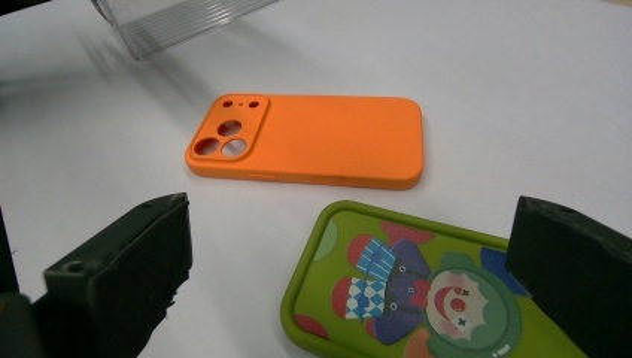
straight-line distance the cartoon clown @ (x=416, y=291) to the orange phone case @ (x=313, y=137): 112 millimetres
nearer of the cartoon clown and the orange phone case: the cartoon clown
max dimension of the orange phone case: 150 millimetres
